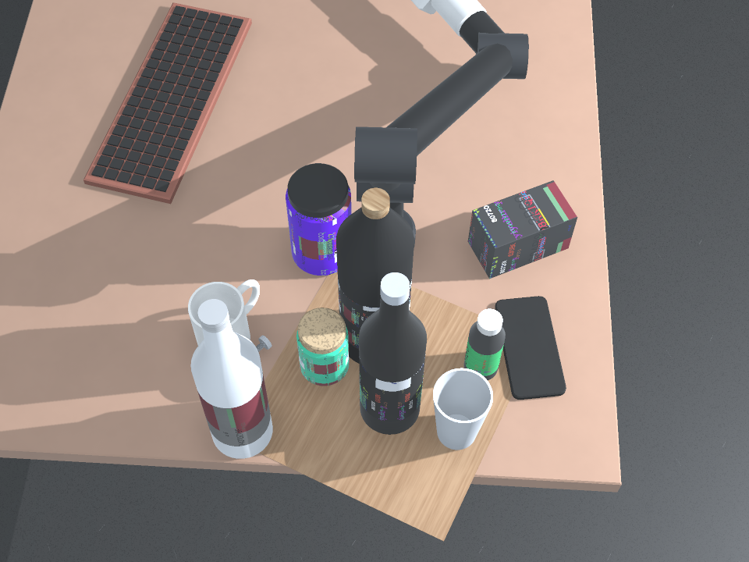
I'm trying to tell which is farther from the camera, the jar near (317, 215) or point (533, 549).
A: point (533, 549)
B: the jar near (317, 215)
A: point (533, 549)
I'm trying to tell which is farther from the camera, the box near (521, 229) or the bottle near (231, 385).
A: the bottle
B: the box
B: the box
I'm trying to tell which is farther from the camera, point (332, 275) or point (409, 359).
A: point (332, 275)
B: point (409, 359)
A: point (332, 275)
